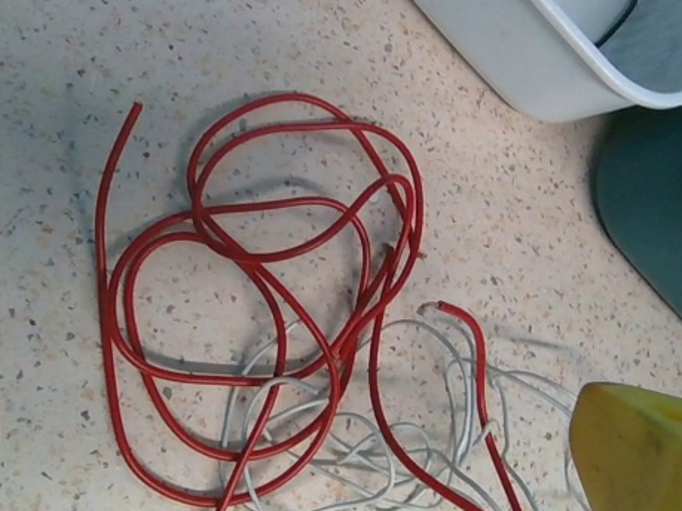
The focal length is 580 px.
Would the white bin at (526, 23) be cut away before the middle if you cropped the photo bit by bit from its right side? yes
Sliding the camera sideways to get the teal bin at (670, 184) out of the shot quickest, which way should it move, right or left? left
